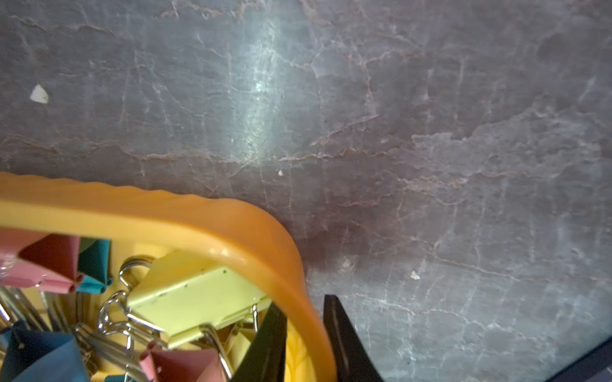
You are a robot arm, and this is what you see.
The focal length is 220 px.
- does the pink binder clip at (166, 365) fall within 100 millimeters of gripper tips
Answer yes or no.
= Yes
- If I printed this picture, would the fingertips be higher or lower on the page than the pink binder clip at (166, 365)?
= Higher
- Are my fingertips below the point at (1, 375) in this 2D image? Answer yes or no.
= No
